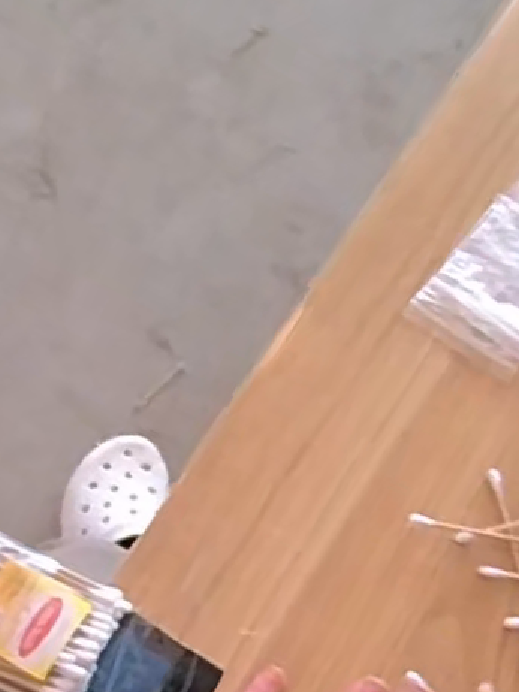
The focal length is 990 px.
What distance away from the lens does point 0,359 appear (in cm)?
106.8

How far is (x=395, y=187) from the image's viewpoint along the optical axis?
22.22 inches

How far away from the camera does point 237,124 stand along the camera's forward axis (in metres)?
1.230

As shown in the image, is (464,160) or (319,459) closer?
(319,459)

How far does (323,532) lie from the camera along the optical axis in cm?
46.4

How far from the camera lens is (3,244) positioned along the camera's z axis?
1.129 m

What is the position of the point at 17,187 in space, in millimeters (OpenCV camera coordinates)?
(-280, -182, 1163)

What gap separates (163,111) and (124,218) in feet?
0.542

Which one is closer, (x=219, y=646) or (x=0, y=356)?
(x=219, y=646)

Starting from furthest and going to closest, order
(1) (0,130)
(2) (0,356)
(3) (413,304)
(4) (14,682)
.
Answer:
(1) (0,130) > (2) (0,356) > (3) (413,304) > (4) (14,682)

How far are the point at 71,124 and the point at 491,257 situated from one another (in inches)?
30.73

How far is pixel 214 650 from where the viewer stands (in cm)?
43.1

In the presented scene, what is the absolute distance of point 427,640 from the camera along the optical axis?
0.441m

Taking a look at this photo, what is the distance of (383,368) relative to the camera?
0.511 meters

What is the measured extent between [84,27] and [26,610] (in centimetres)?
100.9

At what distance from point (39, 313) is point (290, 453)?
67.4cm

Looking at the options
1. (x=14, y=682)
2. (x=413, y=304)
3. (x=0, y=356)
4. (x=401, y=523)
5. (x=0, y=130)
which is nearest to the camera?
(x=14, y=682)

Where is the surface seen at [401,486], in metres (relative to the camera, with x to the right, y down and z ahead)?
(0.070, 0.069, 0.479)

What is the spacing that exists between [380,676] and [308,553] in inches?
2.56

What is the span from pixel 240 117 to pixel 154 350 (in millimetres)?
338

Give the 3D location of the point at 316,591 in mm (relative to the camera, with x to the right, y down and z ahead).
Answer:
(27, 114, 450)

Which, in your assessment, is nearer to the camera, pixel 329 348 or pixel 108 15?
pixel 329 348

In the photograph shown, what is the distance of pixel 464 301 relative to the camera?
52.9 cm
